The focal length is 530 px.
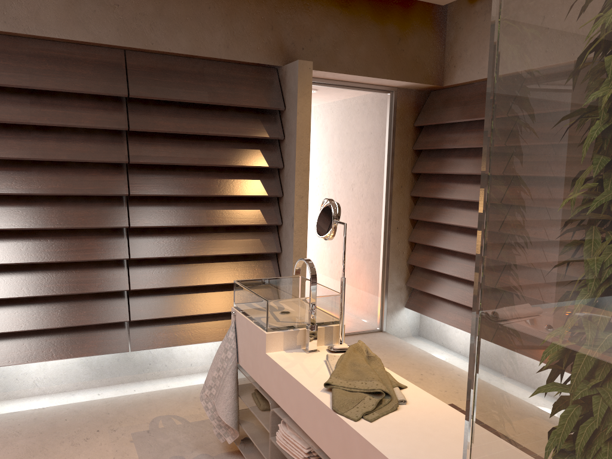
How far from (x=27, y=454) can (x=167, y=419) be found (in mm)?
654

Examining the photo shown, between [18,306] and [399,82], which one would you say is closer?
[18,306]

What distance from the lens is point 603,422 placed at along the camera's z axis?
2.61ft

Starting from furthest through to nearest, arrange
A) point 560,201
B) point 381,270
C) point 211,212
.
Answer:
point 381,270 → point 211,212 → point 560,201

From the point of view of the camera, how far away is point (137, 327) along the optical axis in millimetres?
3275

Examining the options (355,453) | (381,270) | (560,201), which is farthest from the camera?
(381,270)

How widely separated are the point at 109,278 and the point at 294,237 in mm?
1150

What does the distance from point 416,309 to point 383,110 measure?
1635 millimetres

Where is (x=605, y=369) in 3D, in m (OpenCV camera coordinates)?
(0.45, 0.21, 0.79)

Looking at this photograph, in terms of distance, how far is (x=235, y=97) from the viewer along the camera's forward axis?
3.34m

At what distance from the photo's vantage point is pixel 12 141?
2.85m

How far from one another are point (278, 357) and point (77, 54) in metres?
2.16

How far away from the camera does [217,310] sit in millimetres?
3423

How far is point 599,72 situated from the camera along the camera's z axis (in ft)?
2.60

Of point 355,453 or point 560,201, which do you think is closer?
point 560,201

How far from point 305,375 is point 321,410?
0.22 metres

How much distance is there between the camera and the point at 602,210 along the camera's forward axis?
2.60ft

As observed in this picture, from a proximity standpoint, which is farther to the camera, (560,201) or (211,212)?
(211,212)

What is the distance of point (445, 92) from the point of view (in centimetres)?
417

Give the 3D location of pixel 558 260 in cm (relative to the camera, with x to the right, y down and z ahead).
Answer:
(41, 5, 86)

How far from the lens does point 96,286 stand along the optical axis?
309 cm

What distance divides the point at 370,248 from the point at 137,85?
2176 millimetres

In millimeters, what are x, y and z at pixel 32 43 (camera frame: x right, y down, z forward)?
(-1510, -1025, 2927)
